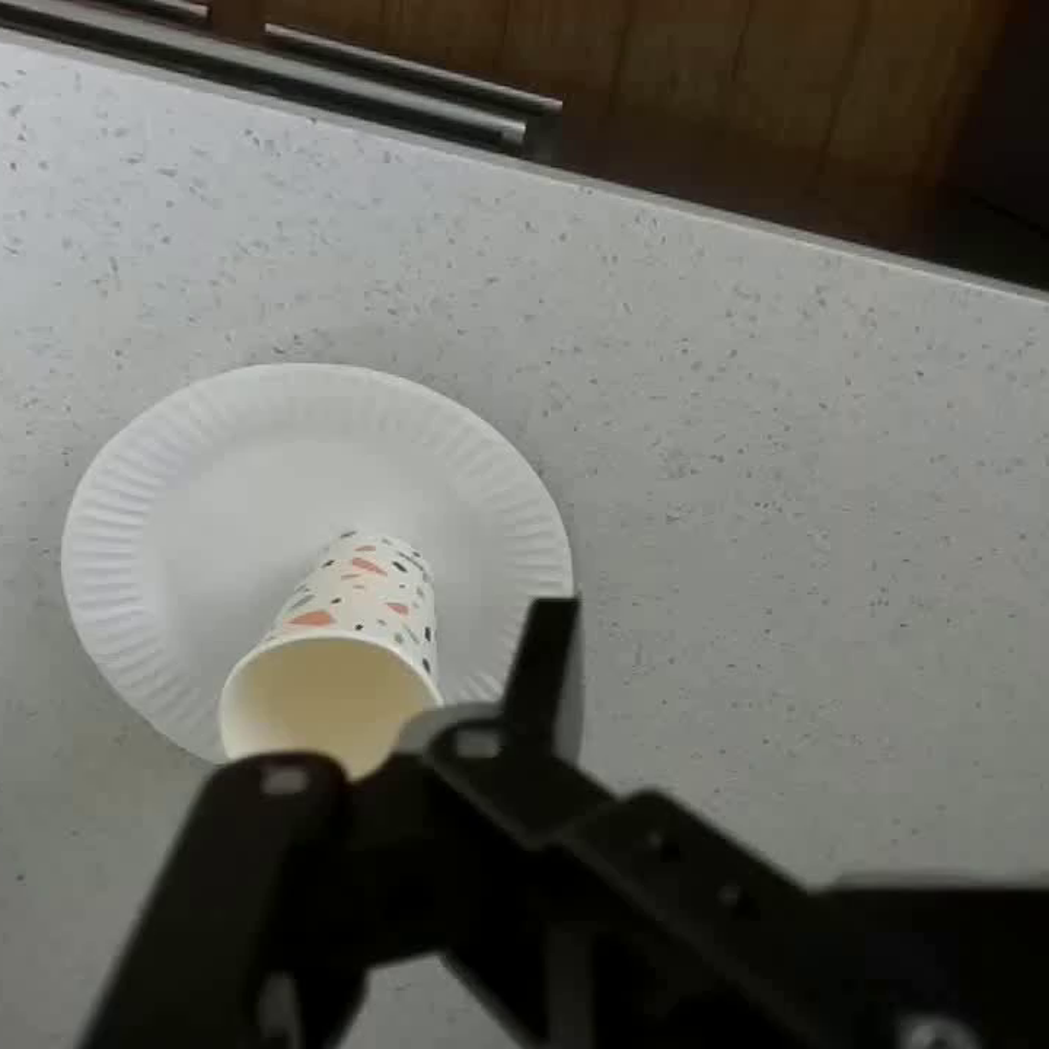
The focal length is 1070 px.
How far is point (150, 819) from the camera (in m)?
0.555
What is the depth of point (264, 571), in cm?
49.6
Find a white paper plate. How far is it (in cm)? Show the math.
Position in the image: (289, 453)
Edge pixels: (68, 600), (547, 494)
Span in pixels = √((547 - 68)² + (600 - 494)²) = 491 px
Physical span ≈ 22.4 cm
Depth = focal length · physical span / span in pixels = 1070 · 22.4 / 491 = 48.8 cm
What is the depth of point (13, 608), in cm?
50.0
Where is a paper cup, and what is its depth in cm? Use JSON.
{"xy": [328, 686], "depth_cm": 41.2}
